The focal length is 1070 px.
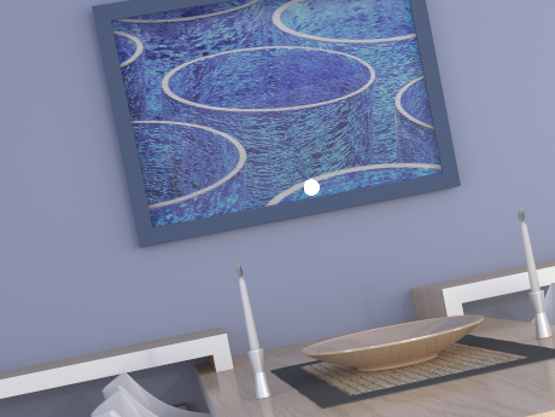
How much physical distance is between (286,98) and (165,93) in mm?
452

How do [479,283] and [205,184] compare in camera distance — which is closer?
[479,283]

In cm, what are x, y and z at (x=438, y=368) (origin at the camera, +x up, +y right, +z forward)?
(-39, 39, 259)

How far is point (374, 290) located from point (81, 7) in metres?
1.54

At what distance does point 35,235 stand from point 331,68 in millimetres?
1276

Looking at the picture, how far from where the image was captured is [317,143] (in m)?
4.08

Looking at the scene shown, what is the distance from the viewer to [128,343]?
4.02m

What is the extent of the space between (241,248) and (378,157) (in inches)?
24.6

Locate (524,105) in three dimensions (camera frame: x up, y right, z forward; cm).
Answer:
(41, 98, 426)

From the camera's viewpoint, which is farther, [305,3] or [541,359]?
[305,3]

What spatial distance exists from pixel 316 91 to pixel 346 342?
4.43 feet

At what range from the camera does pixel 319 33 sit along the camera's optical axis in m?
4.11

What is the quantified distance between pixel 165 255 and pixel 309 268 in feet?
1.81

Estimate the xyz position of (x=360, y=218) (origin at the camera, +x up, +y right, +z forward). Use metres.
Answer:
(-0.04, 0.32, 4.16)

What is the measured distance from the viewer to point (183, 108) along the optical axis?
4.03 meters

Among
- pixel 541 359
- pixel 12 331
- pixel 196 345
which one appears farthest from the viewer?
pixel 12 331

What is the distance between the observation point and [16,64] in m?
4.04

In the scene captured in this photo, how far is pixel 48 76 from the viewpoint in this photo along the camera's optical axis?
13.3 ft

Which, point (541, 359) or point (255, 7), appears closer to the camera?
point (541, 359)

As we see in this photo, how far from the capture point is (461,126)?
13.9ft

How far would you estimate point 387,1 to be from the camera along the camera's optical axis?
13.6ft

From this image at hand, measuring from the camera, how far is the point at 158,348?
358 centimetres

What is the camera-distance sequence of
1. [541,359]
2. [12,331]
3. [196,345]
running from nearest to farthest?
[541,359]
[196,345]
[12,331]
